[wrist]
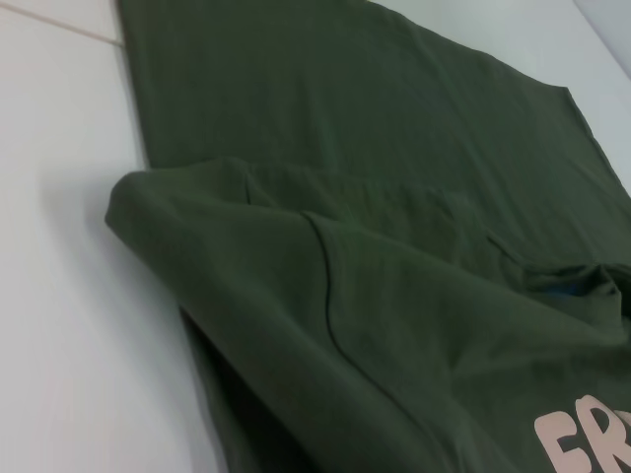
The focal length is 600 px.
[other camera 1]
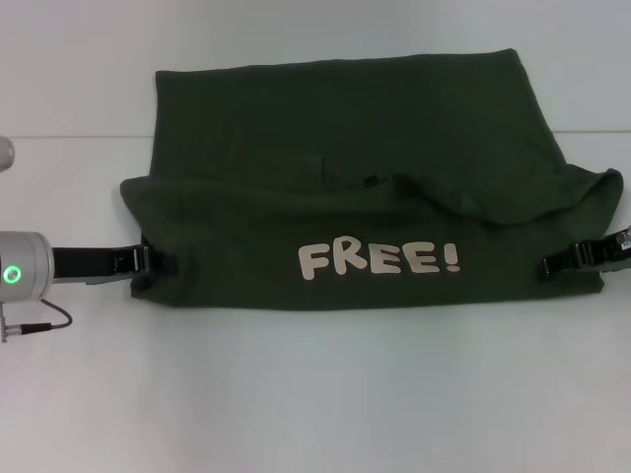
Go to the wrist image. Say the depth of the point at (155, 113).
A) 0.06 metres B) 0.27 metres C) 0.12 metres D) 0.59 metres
B) 0.27 metres
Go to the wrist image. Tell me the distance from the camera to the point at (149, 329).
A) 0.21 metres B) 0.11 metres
A) 0.21 metres
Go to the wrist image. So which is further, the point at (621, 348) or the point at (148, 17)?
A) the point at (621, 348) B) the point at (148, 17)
A) the point at (621, 348)
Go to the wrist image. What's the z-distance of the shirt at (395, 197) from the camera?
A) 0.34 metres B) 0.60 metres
A) 0.34 metres
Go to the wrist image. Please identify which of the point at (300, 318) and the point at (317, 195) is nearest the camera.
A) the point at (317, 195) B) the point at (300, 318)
B) the point at (300, 318)
